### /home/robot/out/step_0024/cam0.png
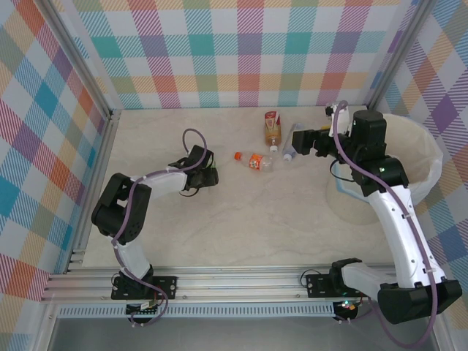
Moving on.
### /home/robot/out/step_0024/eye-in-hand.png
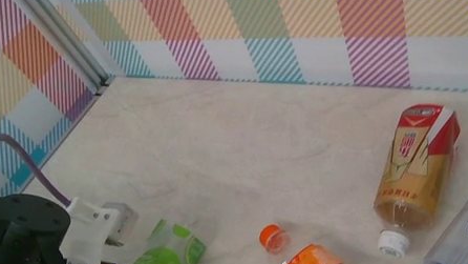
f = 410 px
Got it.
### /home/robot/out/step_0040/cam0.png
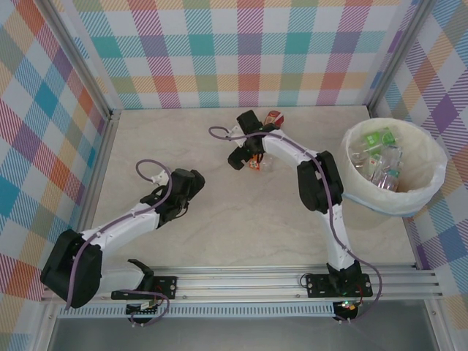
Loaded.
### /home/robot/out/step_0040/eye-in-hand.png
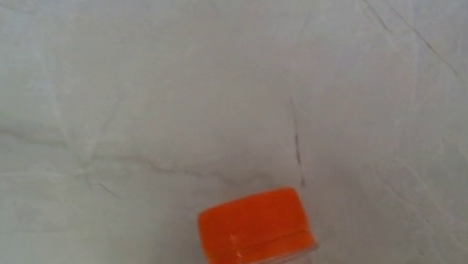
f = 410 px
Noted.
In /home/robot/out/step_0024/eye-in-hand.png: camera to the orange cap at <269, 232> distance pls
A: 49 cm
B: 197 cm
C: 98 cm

A

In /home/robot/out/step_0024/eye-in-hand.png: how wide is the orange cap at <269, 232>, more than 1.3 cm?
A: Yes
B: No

A

